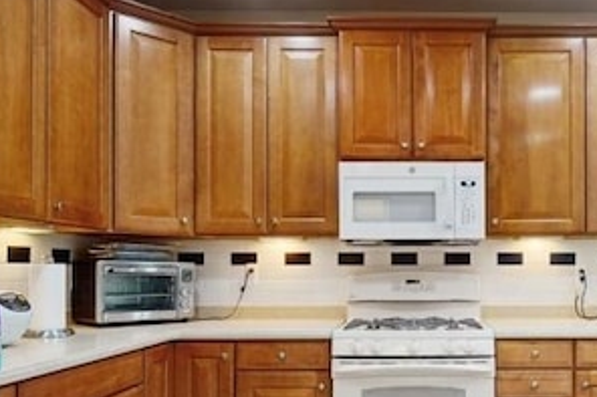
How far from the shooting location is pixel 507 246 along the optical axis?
3158 mm

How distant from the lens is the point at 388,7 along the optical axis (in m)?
3.38

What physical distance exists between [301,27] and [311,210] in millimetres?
952

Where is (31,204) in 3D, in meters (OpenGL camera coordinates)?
(-0.97, -0.04, -2.41)

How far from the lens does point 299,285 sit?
11.0 ft

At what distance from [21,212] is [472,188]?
194 cm

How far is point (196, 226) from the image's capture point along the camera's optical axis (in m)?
3.18

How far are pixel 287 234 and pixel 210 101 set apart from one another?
2.60ft

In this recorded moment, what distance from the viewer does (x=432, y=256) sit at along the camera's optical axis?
3212mm

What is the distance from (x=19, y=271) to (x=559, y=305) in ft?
8.85

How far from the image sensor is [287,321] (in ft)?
10.5

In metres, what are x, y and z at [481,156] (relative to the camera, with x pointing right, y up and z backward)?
(0.94, 0.21, -2.92)

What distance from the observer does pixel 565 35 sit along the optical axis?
2.98 metres

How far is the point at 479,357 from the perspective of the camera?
2.54 metres

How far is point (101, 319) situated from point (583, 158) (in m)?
2.53

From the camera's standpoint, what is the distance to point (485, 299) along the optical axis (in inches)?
124

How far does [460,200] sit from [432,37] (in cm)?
85

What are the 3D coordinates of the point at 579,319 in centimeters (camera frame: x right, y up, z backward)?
(155, -66, -298)
